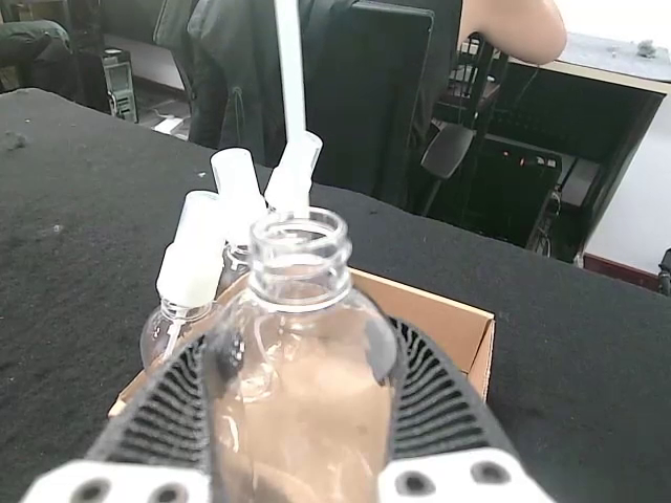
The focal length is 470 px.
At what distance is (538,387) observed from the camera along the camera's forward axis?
13.03 inches

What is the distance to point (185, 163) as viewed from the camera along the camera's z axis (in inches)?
23.00

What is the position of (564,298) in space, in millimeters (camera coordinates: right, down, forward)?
(201, 44, 408)

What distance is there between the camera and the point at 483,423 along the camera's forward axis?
0.287 feet

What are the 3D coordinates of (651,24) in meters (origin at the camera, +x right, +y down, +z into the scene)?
(0.933, -0.645, 1.368)

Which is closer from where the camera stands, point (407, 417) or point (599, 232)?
point (407, 417)

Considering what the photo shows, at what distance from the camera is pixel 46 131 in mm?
628

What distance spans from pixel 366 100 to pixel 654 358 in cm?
52.4

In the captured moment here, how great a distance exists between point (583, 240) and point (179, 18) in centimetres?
142.3

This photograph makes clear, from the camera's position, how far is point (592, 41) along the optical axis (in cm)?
146.5

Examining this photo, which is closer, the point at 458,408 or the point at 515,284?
the point at 458,408

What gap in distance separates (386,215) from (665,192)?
51.29 inches

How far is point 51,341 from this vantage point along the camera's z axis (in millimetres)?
340

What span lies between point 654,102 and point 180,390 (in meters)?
1.639

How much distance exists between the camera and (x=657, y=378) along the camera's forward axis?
1.120 feet

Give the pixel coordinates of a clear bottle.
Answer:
(299,346)

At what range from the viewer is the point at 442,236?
479 mm

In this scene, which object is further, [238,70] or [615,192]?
[615,192]
